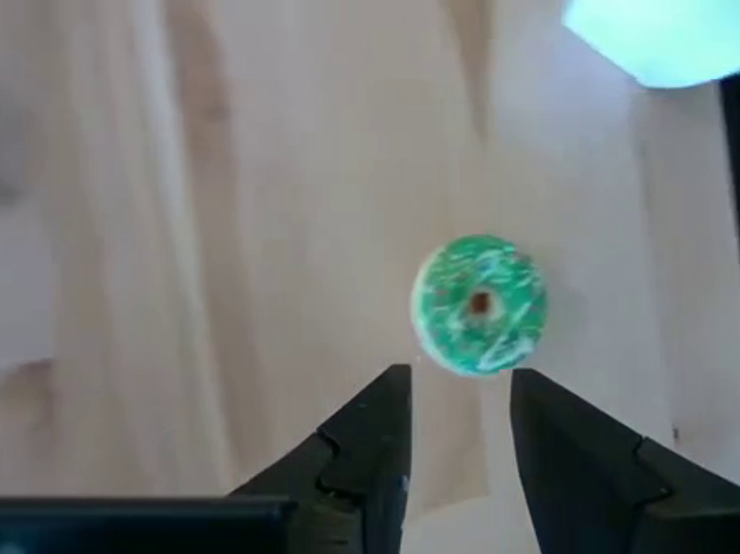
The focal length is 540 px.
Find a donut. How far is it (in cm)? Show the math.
Location: (480, 304)
Opposite edges: (478, 234), (478, 375)
Apparent size = 375 - 234 = 141 px
Real size: about 5.1 cm
Depth = focal length * real size / apparent size = 540 * 5.1 / 141 = 19.5 cm
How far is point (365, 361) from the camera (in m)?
0.196
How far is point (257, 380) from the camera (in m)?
0.184
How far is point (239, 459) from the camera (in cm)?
18.1
